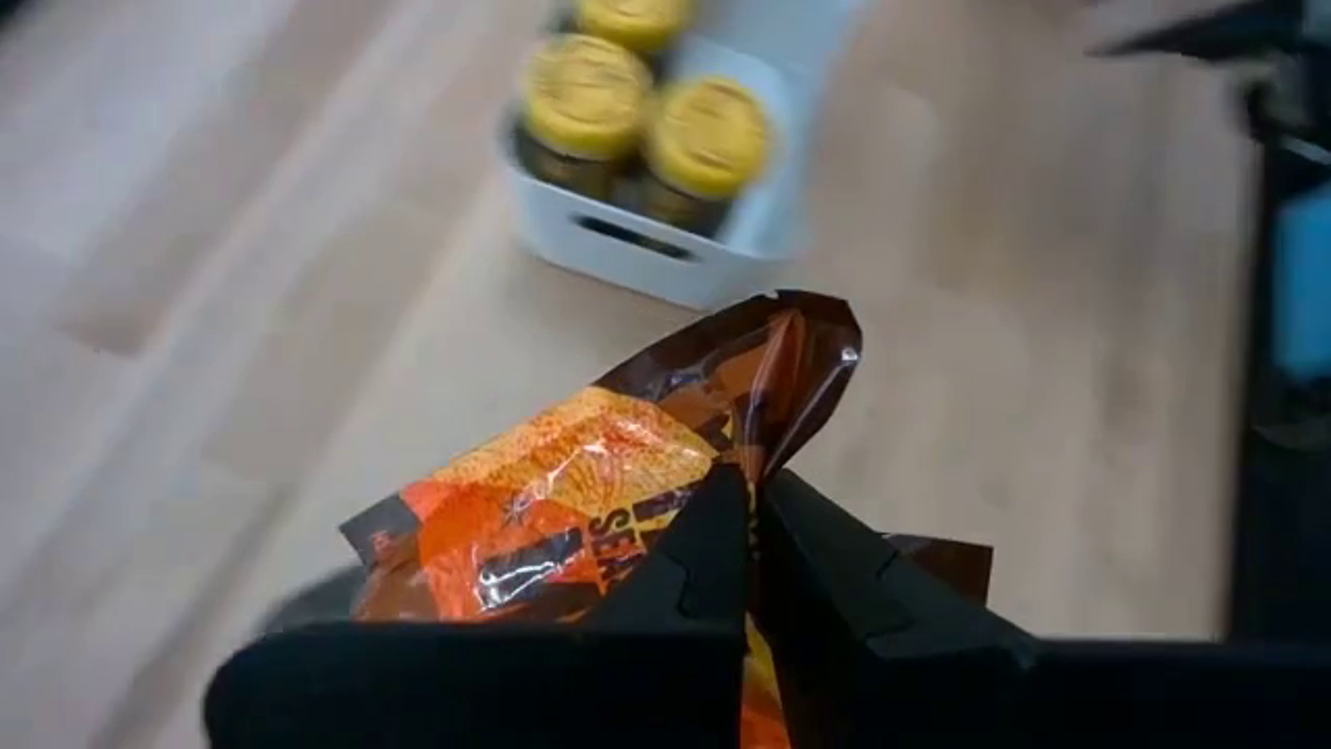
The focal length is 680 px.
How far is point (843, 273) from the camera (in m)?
0.39
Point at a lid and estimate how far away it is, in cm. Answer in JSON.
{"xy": [589, 82], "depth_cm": 25.6}
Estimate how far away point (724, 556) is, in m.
0.07
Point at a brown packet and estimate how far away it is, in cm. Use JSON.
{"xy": [506, 539], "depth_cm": 11.3}
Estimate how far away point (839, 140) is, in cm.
41.8
